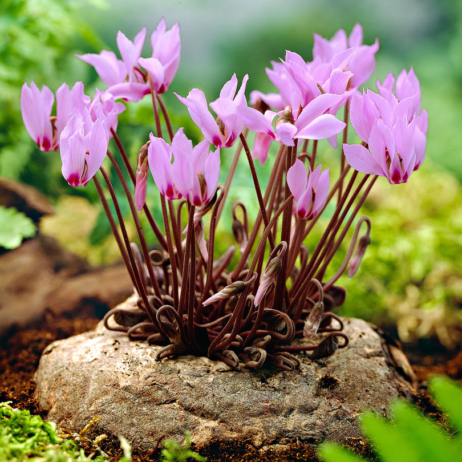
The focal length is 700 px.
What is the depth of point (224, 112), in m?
0.197
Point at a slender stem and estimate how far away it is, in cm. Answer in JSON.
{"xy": [284, 236], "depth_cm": 22.5}
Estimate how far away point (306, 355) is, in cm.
24.5
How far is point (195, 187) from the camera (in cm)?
19.6
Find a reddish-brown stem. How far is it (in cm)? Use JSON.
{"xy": [130, 251], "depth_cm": 22.6}
